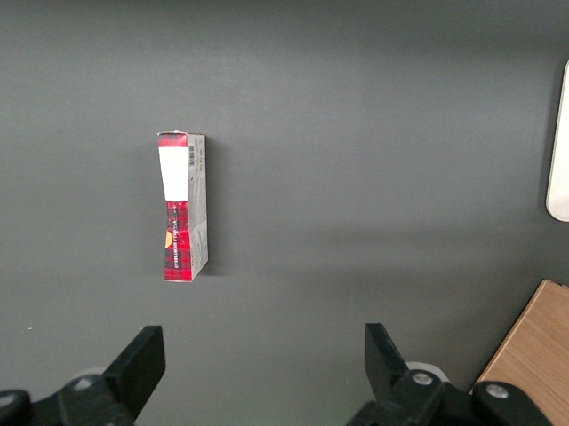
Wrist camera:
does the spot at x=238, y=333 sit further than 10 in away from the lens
Yes
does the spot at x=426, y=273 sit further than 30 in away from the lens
No
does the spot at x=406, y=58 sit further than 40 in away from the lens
No
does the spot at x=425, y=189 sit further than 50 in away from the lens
No
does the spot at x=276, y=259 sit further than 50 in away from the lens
No
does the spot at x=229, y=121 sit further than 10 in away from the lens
Yes
